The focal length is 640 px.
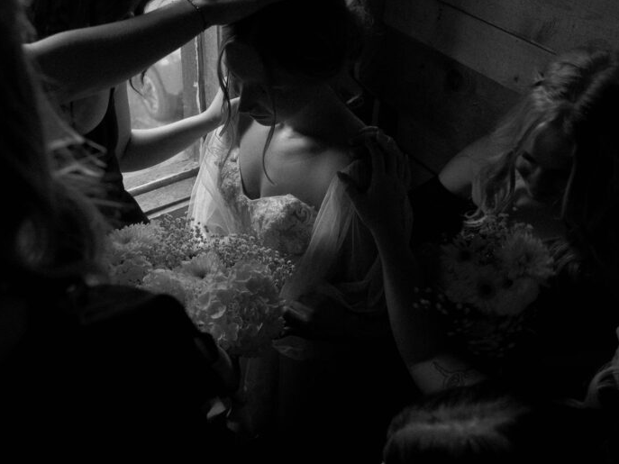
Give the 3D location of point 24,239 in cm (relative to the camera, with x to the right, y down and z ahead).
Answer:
(-27, 1, 60)

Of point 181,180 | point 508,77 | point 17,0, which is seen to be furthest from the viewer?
point 181,180

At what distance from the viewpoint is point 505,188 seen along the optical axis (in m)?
1.35

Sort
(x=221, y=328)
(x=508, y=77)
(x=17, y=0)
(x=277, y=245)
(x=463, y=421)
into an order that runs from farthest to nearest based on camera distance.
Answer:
(x=508, y=77)
(x=277, y=245)
(x=221, y=328)
(x=463, y=421)
(x=17, y=0)

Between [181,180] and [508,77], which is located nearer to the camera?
[508,77]

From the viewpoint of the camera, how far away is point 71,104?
1222mm

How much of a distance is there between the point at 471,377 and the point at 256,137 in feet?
2.32

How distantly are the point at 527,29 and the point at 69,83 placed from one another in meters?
1.04

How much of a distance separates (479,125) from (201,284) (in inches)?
39.6

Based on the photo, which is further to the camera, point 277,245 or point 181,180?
point 181,180

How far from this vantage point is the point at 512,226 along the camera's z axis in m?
1.30

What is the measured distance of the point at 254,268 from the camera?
110 centimetres

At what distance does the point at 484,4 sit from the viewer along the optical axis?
1.58m

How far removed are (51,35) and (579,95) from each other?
3.11 feet

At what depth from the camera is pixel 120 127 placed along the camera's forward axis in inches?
57.6

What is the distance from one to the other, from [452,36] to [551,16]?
0.31m

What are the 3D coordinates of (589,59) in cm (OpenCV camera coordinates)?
(52, -32, 120)

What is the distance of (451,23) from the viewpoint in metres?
1.68

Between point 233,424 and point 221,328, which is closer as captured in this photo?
point 221,328

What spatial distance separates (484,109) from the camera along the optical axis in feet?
5.61

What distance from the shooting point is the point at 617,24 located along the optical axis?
1.32m

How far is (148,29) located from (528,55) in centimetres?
91

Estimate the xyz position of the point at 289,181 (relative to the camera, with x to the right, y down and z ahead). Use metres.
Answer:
(-0.04, -0.11, 1.39)
